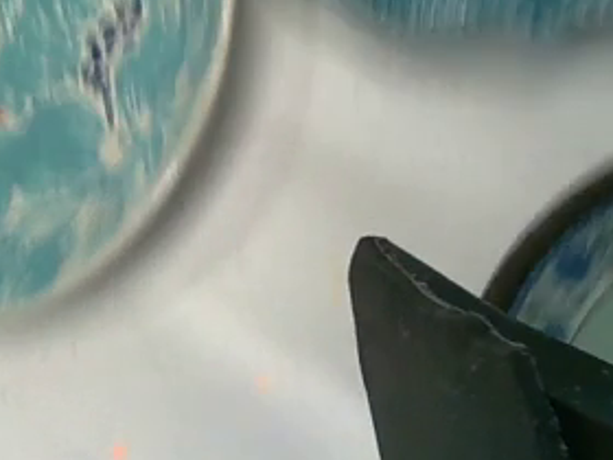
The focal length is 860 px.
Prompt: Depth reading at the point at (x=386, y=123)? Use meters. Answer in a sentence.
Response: I'd estimate 0.255 metres.

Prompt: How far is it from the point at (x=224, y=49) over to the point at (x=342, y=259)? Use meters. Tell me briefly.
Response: Estimated: 0.074 metres.

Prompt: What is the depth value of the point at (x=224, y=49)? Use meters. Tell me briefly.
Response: Roughly 0.265 metres from the viewpoint.

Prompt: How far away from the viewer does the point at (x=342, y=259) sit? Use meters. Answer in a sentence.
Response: It's about 0.256 metres away.

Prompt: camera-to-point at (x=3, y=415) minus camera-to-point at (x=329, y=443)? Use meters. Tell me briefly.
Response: Looks like 0.057 metres.

